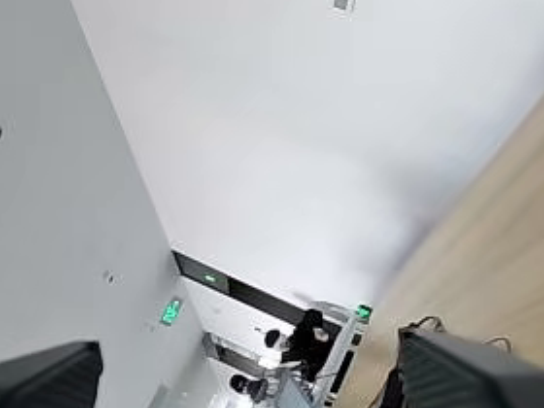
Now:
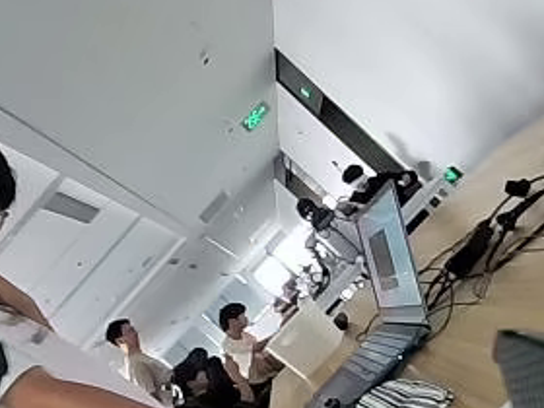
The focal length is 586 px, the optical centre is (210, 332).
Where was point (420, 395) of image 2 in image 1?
out of view
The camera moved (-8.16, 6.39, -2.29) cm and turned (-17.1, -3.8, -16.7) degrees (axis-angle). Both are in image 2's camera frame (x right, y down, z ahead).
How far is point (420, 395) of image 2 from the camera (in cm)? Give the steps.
In image 1: out of view, so can't triangulate
Depth by eye ≈ 68.7 cm
